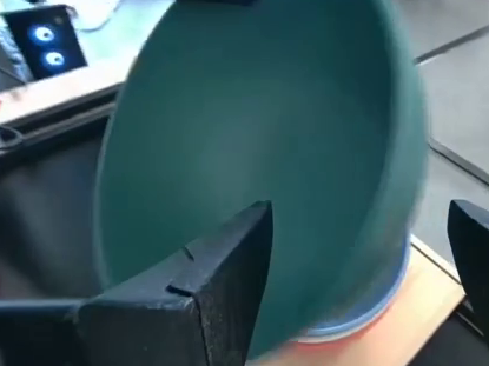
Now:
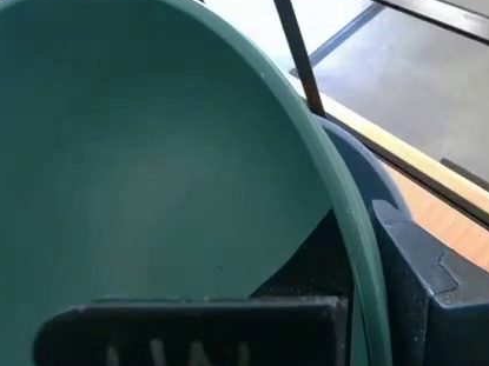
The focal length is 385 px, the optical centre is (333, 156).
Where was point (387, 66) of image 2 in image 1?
hidden
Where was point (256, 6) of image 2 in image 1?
hidden
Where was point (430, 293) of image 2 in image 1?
on the gripper
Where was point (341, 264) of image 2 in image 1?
on the gripper
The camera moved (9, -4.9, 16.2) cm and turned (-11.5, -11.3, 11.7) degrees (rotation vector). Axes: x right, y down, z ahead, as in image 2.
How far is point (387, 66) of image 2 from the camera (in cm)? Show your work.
Match in image 1: hidden, so can't triangulate
Estimated depth ≈ 168.3 cm
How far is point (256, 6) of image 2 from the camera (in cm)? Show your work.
Match in image 1: hidden, so can't triangulate
Estimated depth ≈ 221.5 cm
